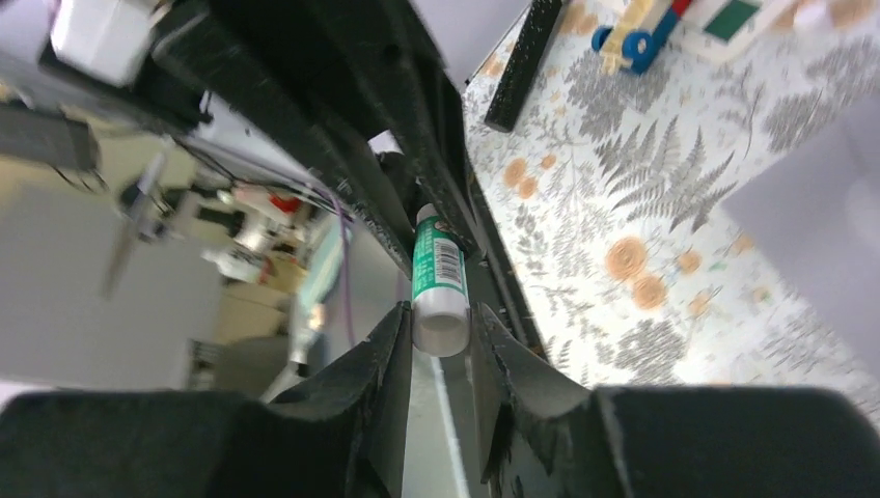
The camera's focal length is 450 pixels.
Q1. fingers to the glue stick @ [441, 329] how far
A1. Right now, the glue stick @ [441, 329] is 1.2 cm from the gripper tips.

